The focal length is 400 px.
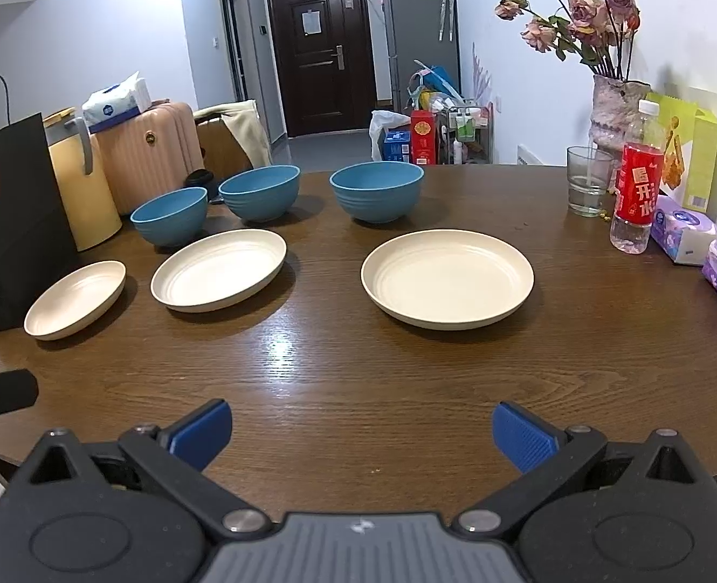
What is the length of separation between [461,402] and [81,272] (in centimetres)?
65.9

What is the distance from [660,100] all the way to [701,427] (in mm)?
523

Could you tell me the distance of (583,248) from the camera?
18.72 inches

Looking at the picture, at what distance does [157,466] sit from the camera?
6.8 centimetres

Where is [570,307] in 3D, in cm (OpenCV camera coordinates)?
(22.4, 1.5, 38.4)

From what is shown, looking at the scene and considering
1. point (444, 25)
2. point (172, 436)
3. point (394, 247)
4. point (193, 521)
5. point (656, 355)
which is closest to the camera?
point (193, 521)

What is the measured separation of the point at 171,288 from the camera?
0.52m

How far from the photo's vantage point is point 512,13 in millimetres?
680

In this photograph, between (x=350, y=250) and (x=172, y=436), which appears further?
(x=350, y=250)

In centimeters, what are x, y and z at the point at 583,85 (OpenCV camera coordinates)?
(63.7, -60.0, 90.7)

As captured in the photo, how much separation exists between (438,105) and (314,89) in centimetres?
274.4

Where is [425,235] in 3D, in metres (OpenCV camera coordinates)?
(0.085, -0.072, 0.503)

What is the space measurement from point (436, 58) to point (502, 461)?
318.4cm

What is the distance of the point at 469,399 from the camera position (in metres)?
0.31

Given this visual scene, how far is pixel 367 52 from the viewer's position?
3.98 meters

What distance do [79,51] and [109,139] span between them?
7.391 feet

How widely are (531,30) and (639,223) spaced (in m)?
0.43

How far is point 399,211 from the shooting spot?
0.59 m

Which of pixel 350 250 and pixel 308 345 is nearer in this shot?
pixel 308 345

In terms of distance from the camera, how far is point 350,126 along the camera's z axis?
4.48m

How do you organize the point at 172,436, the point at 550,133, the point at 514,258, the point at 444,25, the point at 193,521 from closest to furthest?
the point at 193,521 → the point at 172,436 → the point at 514,258 → the point at 550,133 → the point at 444,25

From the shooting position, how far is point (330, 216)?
2.111 feet

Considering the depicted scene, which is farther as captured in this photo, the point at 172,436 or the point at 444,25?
the point at 444,25
